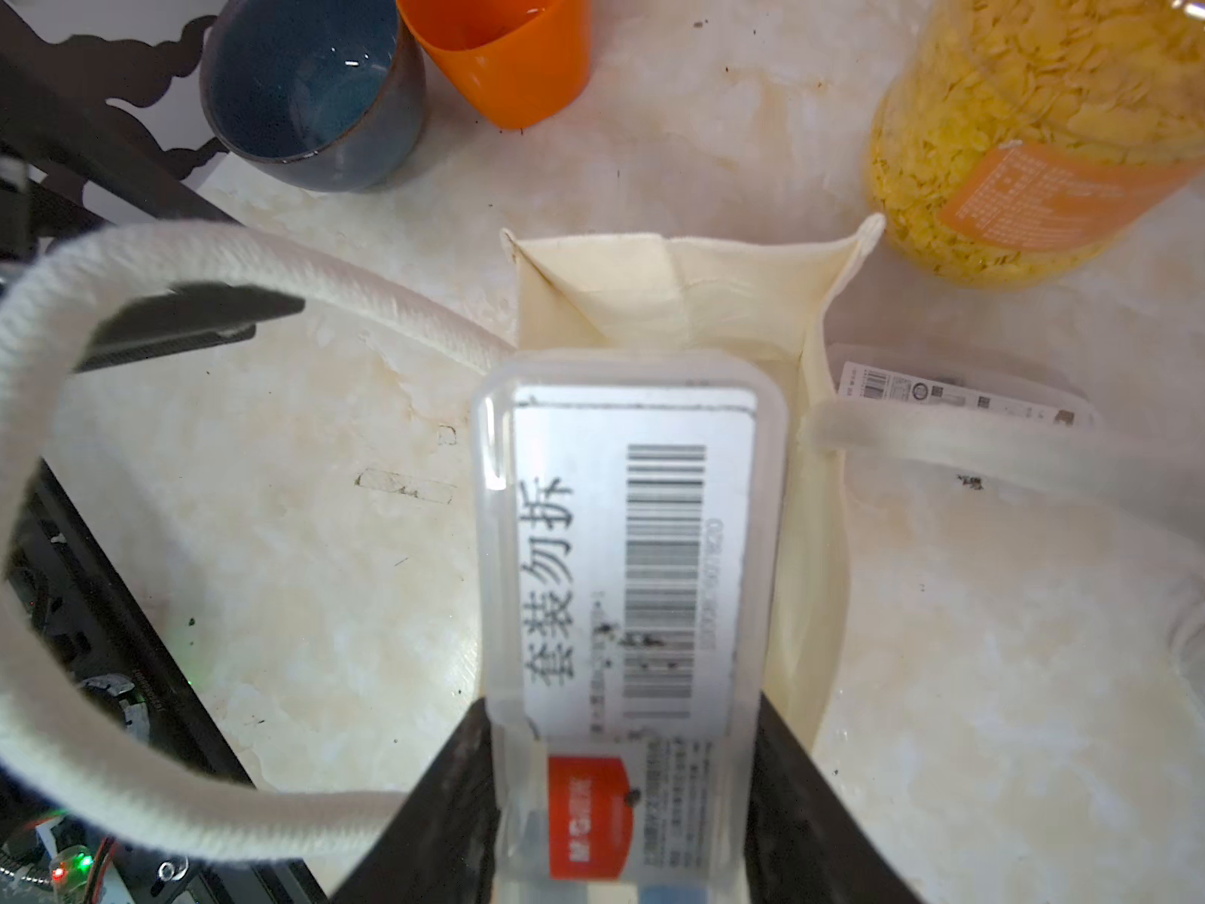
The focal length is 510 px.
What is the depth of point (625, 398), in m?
0.069
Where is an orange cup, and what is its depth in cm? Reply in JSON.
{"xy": [508, 54], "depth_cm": 28.6}
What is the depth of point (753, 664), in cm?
7.9
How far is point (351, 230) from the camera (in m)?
0.365
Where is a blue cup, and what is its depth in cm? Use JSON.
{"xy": [307, 93], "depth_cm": 36.9}
